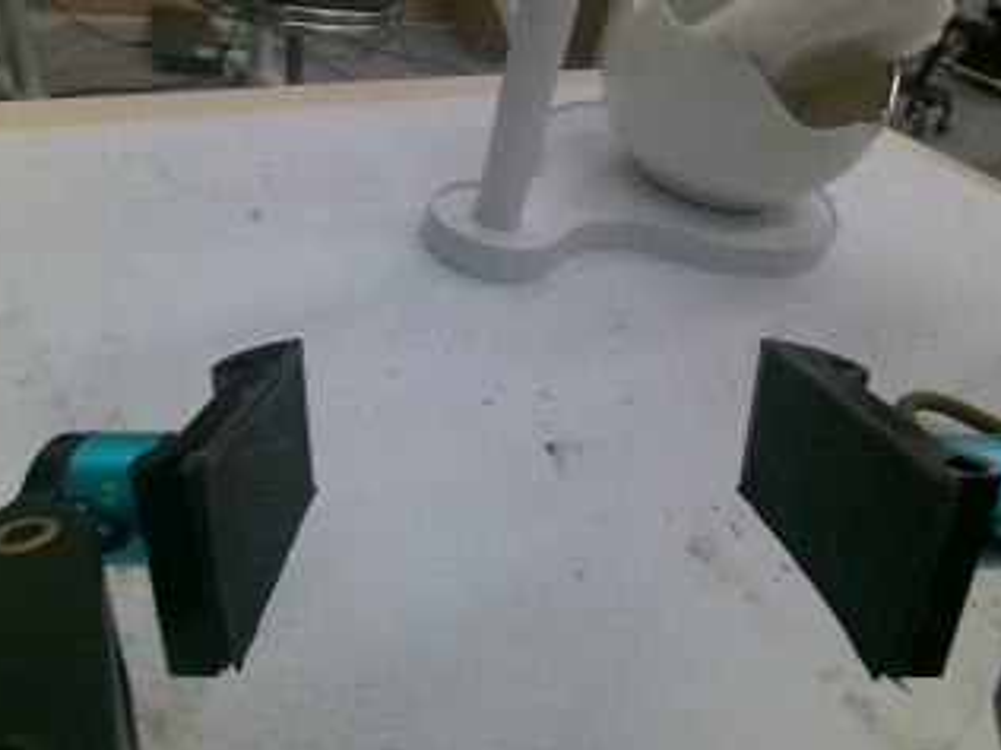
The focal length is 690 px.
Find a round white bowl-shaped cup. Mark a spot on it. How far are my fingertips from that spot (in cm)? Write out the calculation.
Where the fingertips would meet: at (527, 425), depth: about 11.4 cm
Round white bowl-shaped cup: at (714, 134), depth: about 29.3 cm
Ahead = object depth - fingertip depth = 29.3 - 11.4 = 17.9 cm
Right of the fingertips: about 9.5 cm
Down from the fingertips: about -11.3 cm
Straight-line distance = sqrt(ahead^2 + right^2 + down^2) = sqrt(17.9^2 + 9.5^2 + (-11.3)^2) = 23.2 cm
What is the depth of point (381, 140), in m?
0.350
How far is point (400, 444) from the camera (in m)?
0.201
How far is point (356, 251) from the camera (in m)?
0.271
